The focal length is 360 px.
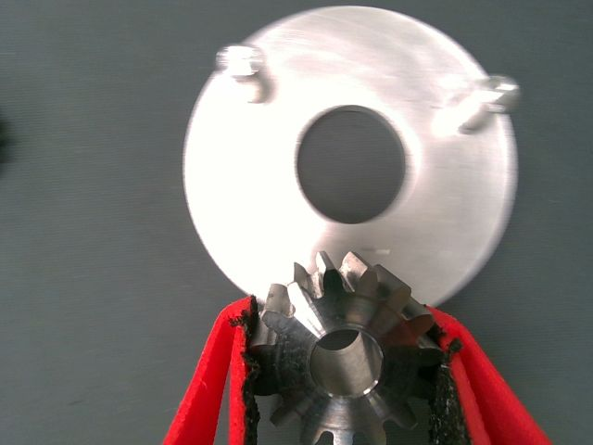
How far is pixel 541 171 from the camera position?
15.5cm

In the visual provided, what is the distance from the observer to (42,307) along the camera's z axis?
0.154 meters

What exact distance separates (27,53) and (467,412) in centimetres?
20.6

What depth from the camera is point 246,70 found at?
128 millimetres

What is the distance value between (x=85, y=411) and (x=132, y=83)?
0.467 ft

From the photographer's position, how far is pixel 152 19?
0.155m

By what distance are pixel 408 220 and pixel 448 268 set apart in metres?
0.026

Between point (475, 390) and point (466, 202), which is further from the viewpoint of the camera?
point (466, 202)

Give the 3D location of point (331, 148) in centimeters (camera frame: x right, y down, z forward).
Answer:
(1.2, -3.3, 15.3)

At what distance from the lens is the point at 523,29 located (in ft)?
0.515

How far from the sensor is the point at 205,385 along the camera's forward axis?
0.227 ft

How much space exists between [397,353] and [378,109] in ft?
0.346

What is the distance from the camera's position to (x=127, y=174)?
154 millimetres

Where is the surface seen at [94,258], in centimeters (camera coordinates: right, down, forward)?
(-8.9, 1.4, 15.4)

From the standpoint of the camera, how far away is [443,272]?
147mm

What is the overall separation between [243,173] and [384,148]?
0.198 ft

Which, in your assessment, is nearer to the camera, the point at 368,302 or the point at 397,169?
the point at 368,302

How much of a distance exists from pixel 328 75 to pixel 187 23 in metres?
0.067

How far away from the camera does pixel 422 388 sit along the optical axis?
7.9 centimetres

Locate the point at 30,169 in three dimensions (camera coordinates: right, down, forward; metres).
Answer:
(-0.118, -0.025, 0.155)

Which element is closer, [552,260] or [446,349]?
[446,349]
